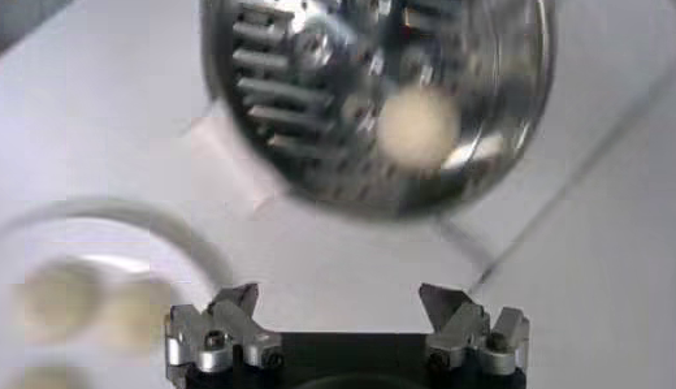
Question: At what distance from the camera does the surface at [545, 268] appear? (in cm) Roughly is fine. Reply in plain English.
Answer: Along the camera's viewing axis, the surface at [545, 268] is 53 centimetres out.

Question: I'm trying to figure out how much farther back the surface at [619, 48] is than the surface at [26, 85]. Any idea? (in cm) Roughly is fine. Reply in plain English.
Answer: The distance from the camera to the surface at [619, 48] exceeds that to the surface at [26, 85] by 21 centimetres.

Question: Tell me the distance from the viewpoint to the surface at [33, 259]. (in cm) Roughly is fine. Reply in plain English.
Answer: From the viewpoint of this photo, the surface at [33, 259] is 45 centimetres away.

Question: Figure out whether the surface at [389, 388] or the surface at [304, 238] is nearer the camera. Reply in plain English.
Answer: When the surface at [304, 238] and the surface at [389, 388] are compared by distance to the camera, the closer is the surface at [389, 388].

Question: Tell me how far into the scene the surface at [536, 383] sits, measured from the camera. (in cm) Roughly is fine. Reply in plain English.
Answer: Measured from the camera, the surface at [536, 383] is 44 centimetres away.

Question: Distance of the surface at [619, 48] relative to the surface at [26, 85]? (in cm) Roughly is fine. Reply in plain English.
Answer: A string stretched from the surface at [26, 85] to the surface at [619, 48] would measure 81 centimetres.

